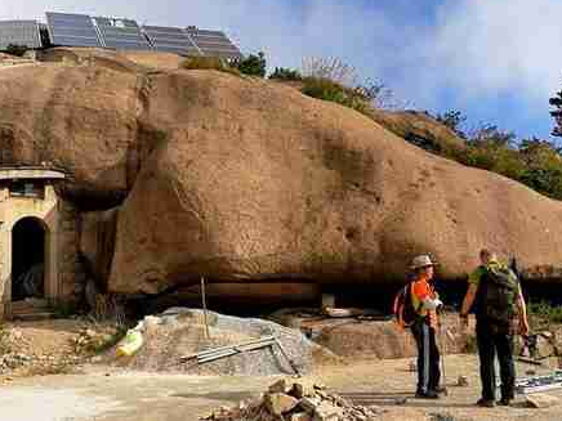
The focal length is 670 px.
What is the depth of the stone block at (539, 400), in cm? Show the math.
Edge pixels: (524, 398), (558, 400)
Real span ≈ 35.7 cm
Apparent span = sqrt((558 - 524)^2 + (400 - 398)^2) = 34 px
Depth = focal length * real span / apparent span = 670 * 35.7 / 34 = 703.5 cm
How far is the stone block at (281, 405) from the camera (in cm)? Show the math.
Edge pixels: (264, 401), (299, 401)
Real span ≈ 31.8 cm
Apparent span = 299 - 264 = 35 px
Depth = focal length * real span / apparent span = 670 * 31.8 / 35 = 608.7 cm
